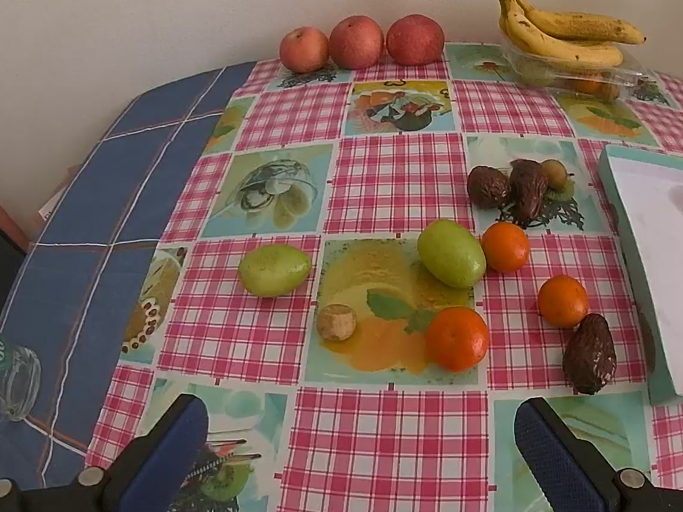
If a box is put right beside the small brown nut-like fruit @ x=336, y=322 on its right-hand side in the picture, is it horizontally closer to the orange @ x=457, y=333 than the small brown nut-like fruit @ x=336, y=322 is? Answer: yes
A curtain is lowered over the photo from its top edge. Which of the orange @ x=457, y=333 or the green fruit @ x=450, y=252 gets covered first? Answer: the green fruit
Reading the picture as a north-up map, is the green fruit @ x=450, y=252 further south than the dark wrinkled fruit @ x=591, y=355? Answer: no
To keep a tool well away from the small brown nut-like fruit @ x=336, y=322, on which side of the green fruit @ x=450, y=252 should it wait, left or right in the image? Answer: right
